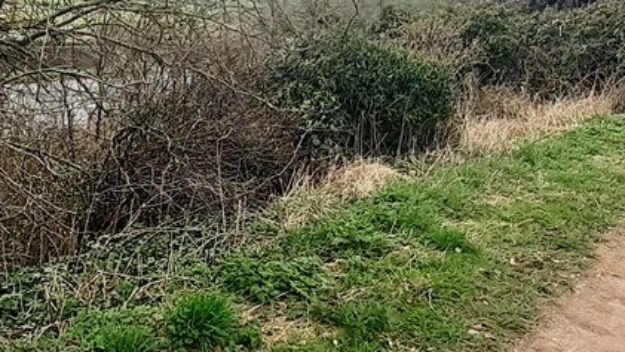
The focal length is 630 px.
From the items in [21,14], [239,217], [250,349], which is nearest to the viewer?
[250,349]

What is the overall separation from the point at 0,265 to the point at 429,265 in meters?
3.35

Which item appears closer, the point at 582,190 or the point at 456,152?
the point at 582,190

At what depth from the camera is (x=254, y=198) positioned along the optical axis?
6917mm

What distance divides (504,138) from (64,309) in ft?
24.1

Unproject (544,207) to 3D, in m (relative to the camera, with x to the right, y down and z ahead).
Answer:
(2.08, 0.31, 6.40)

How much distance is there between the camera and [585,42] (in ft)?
46.9

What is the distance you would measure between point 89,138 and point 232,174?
1.72 metres

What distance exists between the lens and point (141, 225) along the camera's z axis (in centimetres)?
583

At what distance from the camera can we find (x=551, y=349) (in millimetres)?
4097

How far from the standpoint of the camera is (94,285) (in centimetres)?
415

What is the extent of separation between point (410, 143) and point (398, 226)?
4278 millimetres

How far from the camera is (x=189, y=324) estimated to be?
3.54 meters

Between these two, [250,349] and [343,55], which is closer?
[250,349]

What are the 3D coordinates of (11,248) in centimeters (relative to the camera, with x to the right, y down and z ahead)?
(-251, 60, 490)

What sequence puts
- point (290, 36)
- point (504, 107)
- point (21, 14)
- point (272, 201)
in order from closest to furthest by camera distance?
point (21, 14)
point (272, 201)
point (290, 36)
point (504, 107)

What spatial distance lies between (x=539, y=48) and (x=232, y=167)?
9.31m

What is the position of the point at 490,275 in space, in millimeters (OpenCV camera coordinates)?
(1238, 732, 4884)

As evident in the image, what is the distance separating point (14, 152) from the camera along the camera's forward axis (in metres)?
4.83

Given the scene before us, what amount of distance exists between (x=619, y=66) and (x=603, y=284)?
10.1 m

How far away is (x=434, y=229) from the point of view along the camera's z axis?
538cm

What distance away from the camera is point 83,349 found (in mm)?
3288

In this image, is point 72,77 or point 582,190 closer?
point 72,77
